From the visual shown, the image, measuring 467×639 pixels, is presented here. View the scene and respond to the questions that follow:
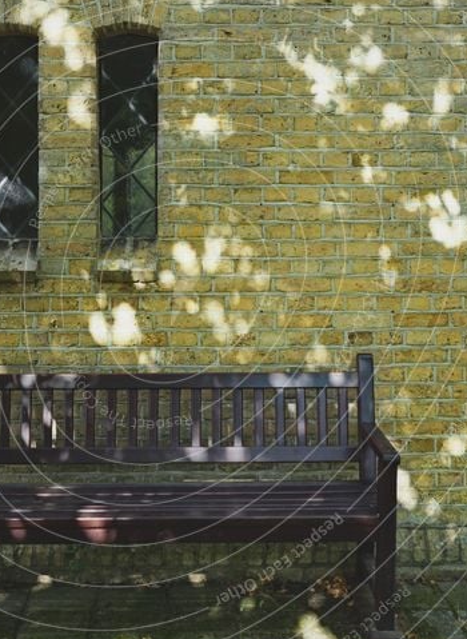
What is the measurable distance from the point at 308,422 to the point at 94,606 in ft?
5.75

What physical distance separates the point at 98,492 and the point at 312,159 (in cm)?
247

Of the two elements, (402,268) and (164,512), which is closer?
(164,512)

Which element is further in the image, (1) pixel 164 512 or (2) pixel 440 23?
(2) pixel 440 23

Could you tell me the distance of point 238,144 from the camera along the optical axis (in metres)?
4.90

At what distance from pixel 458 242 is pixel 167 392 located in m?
2.12

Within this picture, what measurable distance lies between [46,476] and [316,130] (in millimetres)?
2840

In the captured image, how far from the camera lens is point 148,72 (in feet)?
16.7

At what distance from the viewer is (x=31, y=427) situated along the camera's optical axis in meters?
4.71

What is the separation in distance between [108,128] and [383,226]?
1920 mm

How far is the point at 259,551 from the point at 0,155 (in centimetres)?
313

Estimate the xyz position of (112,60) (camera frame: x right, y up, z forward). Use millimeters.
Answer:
(-804, 1720, 5054)

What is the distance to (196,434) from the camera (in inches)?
182

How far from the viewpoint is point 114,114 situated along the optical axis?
16.6ft

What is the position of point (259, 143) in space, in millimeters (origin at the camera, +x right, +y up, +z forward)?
(163, 1124, 4913)

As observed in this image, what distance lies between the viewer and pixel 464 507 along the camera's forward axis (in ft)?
16.8

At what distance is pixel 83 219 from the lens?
16.0ft

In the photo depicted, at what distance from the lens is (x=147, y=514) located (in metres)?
3.99

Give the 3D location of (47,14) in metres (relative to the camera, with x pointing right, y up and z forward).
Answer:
(-1.18, 1.93, 4.79)

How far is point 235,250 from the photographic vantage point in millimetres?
4935
